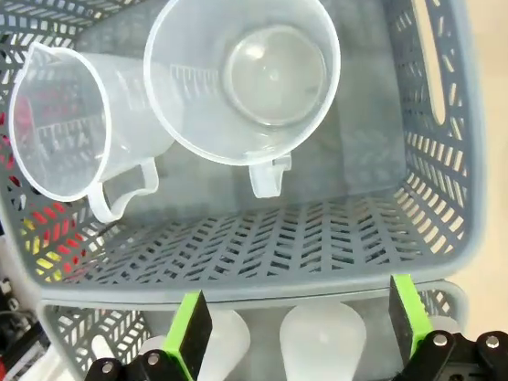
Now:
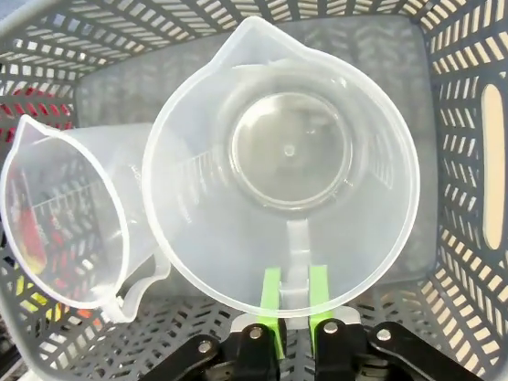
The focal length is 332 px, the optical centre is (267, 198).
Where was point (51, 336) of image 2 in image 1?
[48, 254]
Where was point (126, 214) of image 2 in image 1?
[109, 100]
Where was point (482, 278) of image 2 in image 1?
[439, 158]
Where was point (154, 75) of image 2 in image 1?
[142, 21]
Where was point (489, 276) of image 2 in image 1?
[443, 153]
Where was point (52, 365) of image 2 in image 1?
[47, 279]
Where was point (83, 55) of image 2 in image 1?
[81, 7]
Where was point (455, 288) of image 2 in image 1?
[423, 184]
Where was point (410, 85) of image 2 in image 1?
[363, 7]
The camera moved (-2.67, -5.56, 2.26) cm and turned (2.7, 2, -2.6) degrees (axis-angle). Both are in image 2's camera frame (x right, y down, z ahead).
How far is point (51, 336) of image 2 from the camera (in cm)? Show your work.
Match in image 1: (48, 254)
Lens distortion: too large to triangulate
Estimated depth ≈ 19.5 cm
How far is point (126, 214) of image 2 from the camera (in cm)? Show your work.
Match in image 1: (109, 100)
Lens distortion: too large to triangulate
Estimated depth ≈ 13.5 cm
